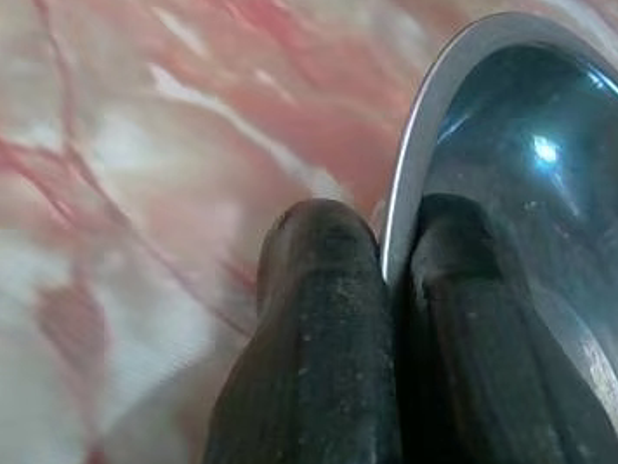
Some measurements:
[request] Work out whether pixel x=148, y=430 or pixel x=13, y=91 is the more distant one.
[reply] pixel x=13, y=91
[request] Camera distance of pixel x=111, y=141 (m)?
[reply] 0.186
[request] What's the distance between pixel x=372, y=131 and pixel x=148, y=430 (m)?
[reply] 0.143
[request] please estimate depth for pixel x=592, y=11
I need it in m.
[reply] 0.506
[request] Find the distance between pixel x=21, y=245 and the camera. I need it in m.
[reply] 0.155
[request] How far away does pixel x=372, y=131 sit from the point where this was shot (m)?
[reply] 0.254
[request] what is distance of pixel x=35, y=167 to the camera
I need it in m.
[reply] 0.168
